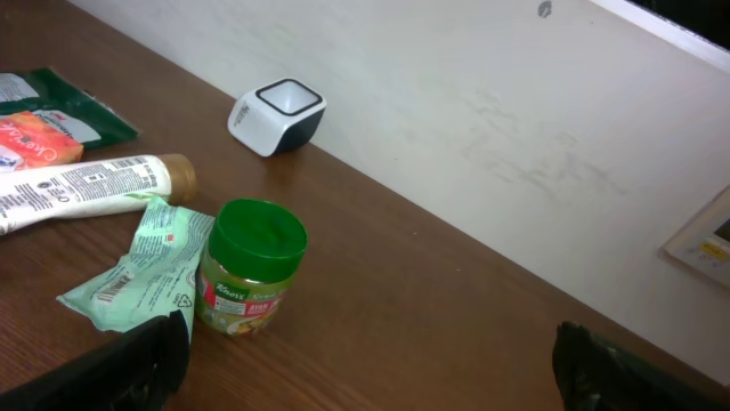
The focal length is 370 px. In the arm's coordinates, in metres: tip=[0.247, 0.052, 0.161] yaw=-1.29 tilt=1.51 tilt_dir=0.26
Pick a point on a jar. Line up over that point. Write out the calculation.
Jar: at (252, 268)
Where the gripper would land: below the picture
Gap right in the picture: about -0.033 m
Gap up in the picture: about 0.123 m
Picture right, in the arm's axes = (cos(yaw), sin(yaw)) = (cos(-1.29), sin(-1.29)) = (0.277, -0.961)
Picture up, in the arm's axes = (-sin(yaw), cos(yaw)) = (0.961, 0.277)
Move = gap right * picture right + gap up * picture up = -0.033 * (0.277, -0.961) + 0.123 * (0.961, 0.277) = (0.109, 0.066) m
Target = tip + move = (0.247, 0.052) + (0.109, 0.066) = (0.356, 0.118) m
Distance to move = sqrt(0.109^2 + 0.066^2) = 0.127 m
Lined up to begin with (within 0.02 m)? 0.127 >= 0.02, so no
